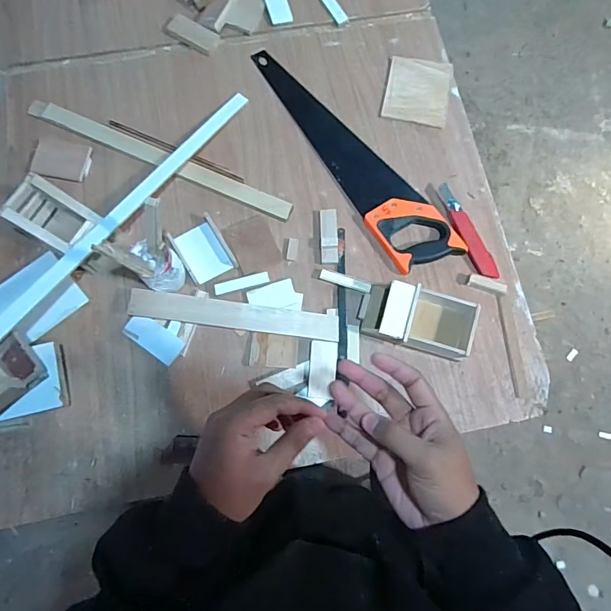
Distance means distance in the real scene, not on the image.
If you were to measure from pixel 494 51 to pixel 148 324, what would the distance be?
1865mm

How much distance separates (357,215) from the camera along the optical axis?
2.473 feet

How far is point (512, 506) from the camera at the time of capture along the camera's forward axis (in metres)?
1.359

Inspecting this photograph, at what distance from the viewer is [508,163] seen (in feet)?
5.428

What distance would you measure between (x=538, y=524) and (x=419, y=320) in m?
1.049

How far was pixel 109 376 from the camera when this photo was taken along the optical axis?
0.687m

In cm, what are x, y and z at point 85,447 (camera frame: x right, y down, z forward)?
(-33.2, 21.5, 66.2)

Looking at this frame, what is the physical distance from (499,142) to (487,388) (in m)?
1.327

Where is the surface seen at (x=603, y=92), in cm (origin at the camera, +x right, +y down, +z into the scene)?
(119.8, -85.7, 176.1)

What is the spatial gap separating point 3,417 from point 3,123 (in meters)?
0.527

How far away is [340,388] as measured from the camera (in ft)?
1.215

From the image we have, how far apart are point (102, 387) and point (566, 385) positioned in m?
1.416

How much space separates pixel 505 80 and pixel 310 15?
4.107ft

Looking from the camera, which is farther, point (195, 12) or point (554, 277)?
point (554, 277)

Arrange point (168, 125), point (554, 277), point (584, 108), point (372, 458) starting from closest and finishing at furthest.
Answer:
point (372, 458)
point (168, 125)
point (554, 277)
point (584, 108)

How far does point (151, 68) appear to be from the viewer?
2.704ft

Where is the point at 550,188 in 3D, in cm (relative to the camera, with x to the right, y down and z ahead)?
(91.6, -43.8, 163.8)

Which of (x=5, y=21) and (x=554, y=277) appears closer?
(x=5, y=21)

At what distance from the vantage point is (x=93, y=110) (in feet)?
2.583

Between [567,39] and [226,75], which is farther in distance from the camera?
[567,39]

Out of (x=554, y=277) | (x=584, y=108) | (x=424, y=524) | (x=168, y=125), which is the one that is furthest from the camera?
(x=584, y=108)

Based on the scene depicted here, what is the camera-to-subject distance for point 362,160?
2.554ft

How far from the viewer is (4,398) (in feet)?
1.938
